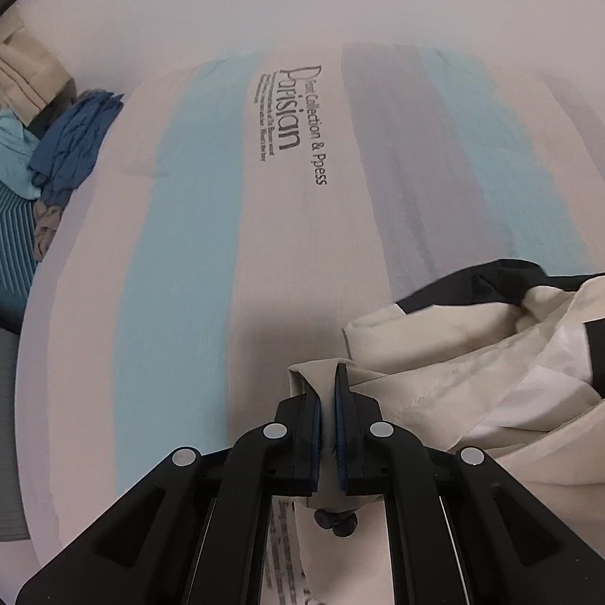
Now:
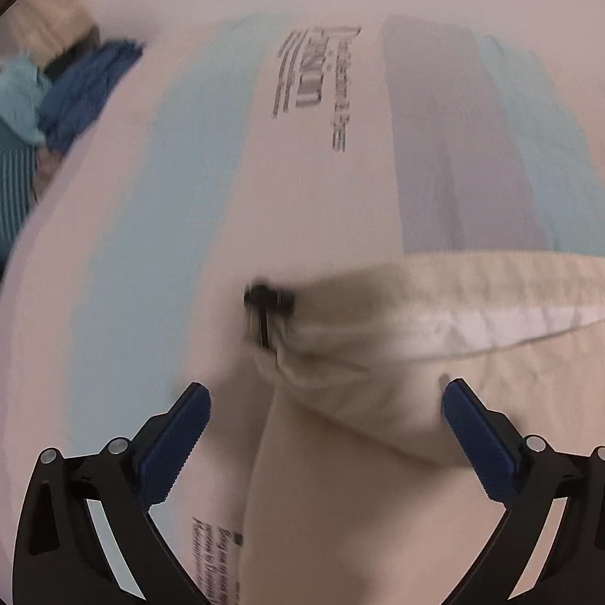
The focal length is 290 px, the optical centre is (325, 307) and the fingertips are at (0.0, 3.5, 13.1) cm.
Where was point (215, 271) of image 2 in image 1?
[237, 301]
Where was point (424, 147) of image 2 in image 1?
[391, 174]
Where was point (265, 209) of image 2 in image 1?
[268, 246]
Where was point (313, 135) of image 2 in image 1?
[298, 174]
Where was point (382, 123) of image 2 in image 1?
[354, 157]
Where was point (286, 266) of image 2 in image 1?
[297, 290]
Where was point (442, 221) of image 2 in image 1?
[412, 236]
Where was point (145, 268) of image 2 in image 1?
[172, 306]
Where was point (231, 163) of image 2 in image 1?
[232, 208]
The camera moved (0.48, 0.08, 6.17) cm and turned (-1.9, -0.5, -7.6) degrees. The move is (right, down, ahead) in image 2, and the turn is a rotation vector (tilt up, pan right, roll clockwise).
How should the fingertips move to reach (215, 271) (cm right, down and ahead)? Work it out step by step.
In image 1: (237, 301)
Lens distortion: too large to triangulate
Depth ~ 21.3 cm
Right of the camera ~ -8.6 cm
Down from the camera ~ -2.8 cm
Offset = (right, down, depth) - fingertips = (-8.6, -2.8, 21.3) - (0.0, 3.5, 13.1) = (-8.6, -6.3, 8.2) cm
Between the fingers? no
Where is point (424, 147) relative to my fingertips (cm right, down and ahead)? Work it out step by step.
In image 1: (391, 174)
Lens distortion: too large to triangulate
Depth ~ 24.1 cm
Right of the camera ~ 9.7 cm
Down from the camera ~ -15.6 cm
Offset = (right, down, depth) - fingertips = (9.7, -15.6, 24.1) - (0.0, 3.5, 13.1) = (9.7, -19.1, 11.0) cm
Between the fingers? no
